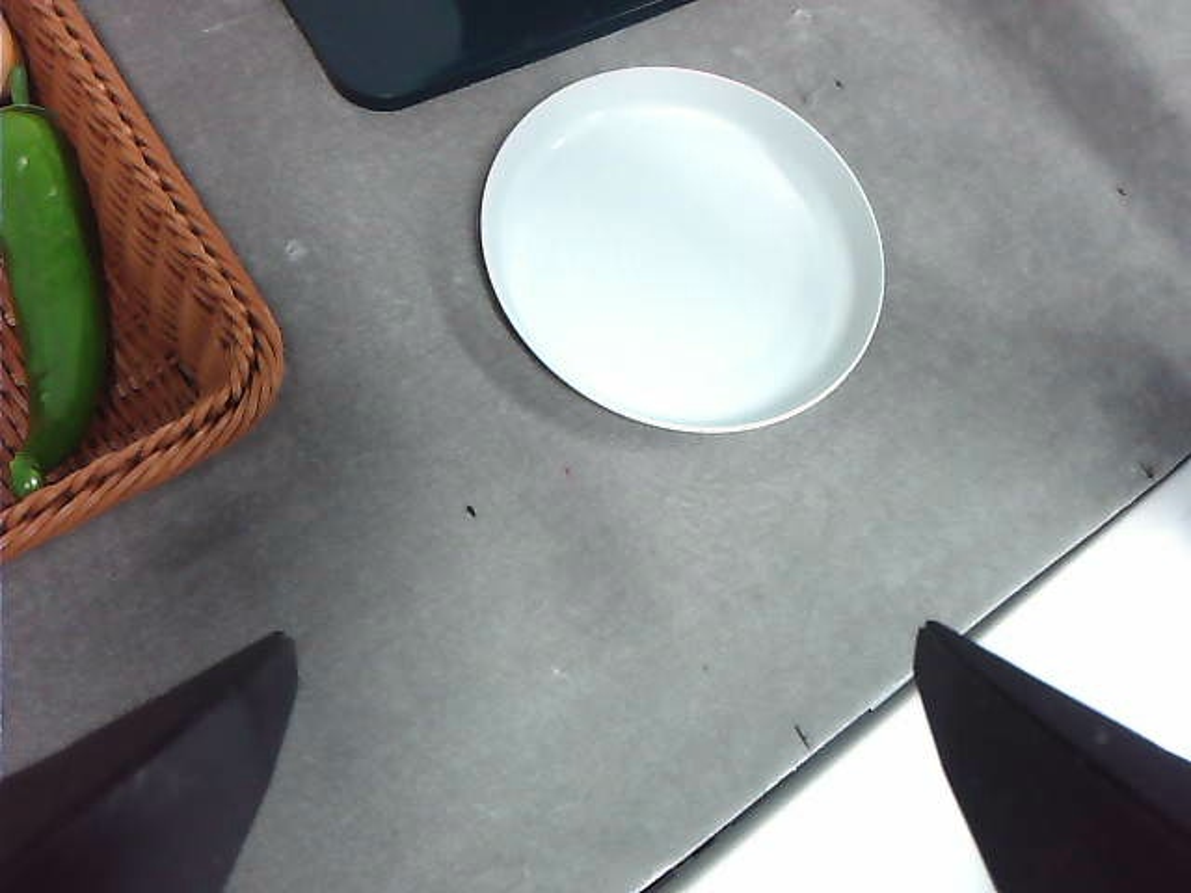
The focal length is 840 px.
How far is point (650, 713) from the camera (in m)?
0.329
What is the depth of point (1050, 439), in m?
0.404
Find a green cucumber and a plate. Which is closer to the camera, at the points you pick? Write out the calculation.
Green cucumber: pixel (47, 279), depth ≈ 30.5 cm
Plate: pixel (683, 248), depth ≈ 39.7 cm
Comparison: 30.5 < 39.7
Answer: green cucumber
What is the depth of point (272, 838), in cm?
29.2
